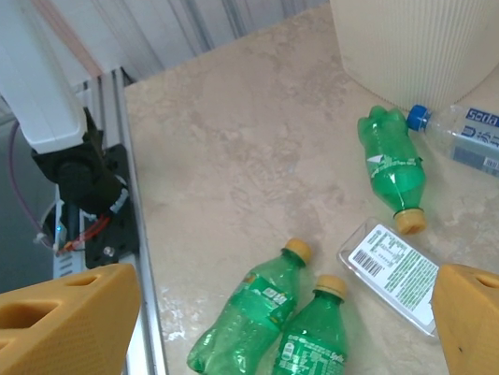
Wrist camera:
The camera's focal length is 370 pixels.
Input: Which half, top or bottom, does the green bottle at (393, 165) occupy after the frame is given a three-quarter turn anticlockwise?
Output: bottom
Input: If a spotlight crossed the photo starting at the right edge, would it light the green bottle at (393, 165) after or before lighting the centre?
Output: before
